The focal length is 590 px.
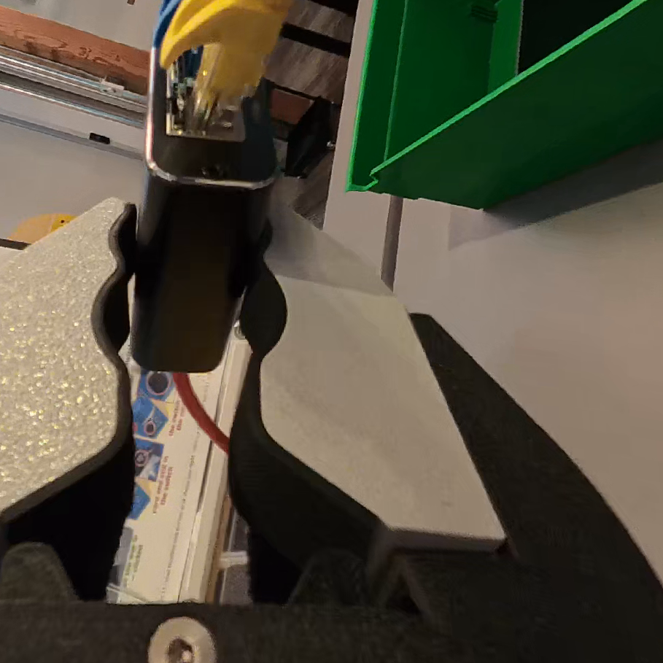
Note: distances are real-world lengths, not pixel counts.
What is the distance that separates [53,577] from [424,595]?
0.037m

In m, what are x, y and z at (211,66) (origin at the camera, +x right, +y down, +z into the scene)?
(-0.018, -0.040, 0.082)

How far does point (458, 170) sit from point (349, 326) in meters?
0.318

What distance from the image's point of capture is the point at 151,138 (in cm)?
8.6

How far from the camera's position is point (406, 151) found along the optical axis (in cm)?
35.9

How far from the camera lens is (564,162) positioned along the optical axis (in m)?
0.374

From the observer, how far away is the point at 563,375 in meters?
0.374

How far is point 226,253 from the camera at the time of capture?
0.328 ft

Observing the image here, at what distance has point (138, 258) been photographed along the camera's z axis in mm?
103

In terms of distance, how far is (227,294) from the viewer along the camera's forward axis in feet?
0.362

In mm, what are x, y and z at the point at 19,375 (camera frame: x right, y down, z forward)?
(-43, 6, 75)

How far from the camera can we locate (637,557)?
0.246 ft

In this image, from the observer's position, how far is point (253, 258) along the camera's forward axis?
0.353 ft

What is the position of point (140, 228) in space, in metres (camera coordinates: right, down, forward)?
(-0.035, -0.019, 0.100)
